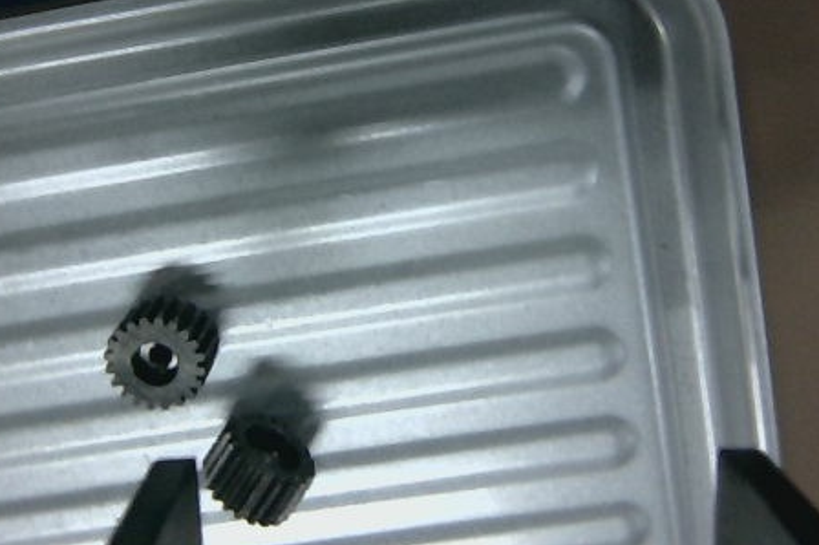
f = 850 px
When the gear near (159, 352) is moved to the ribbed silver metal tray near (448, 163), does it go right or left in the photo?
right
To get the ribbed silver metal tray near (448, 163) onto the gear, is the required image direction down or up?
down
